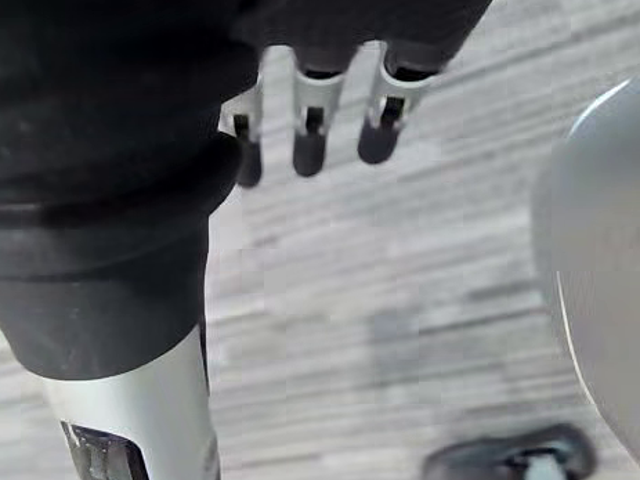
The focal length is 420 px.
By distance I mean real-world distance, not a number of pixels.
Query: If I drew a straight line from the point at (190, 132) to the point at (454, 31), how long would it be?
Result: I'd say 0.078 meters.
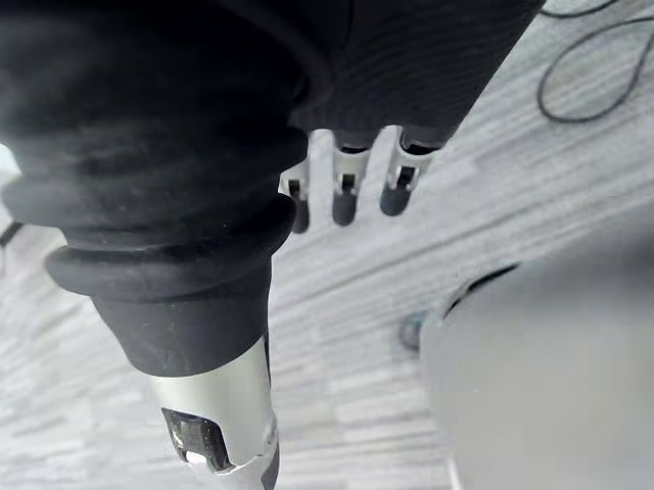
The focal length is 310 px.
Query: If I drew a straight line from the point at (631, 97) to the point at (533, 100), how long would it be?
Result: I'd say 0.128 meters.
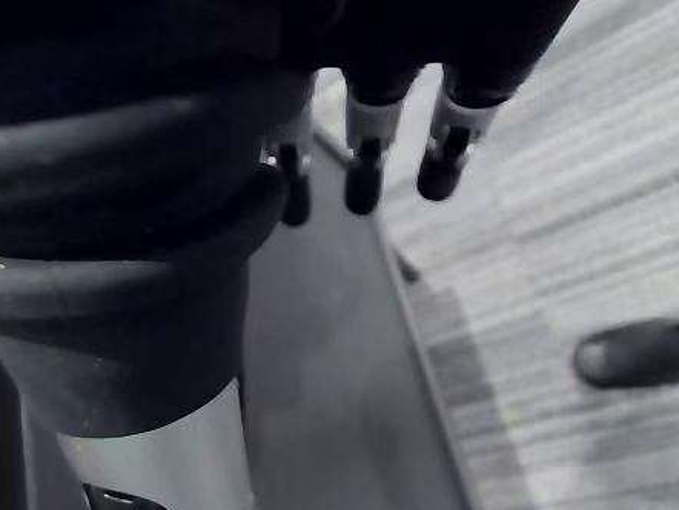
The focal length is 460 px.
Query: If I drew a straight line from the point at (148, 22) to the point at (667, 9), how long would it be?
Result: I'd say 0.730 meters.
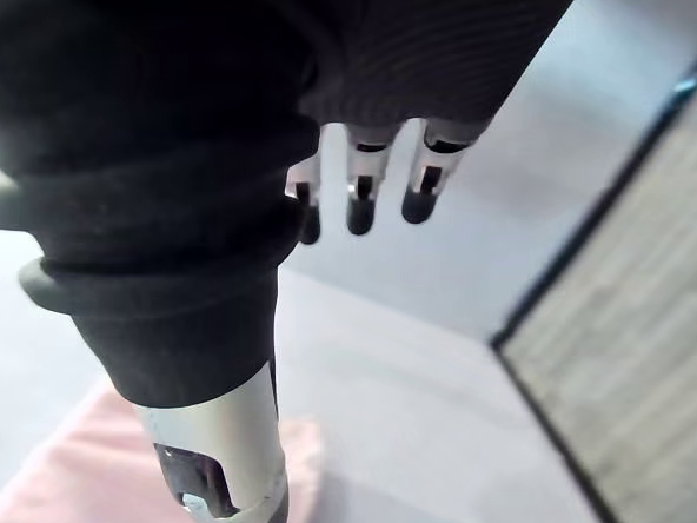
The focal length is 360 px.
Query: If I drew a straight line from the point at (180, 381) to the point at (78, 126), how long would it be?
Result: I'd say 0.045 meters.
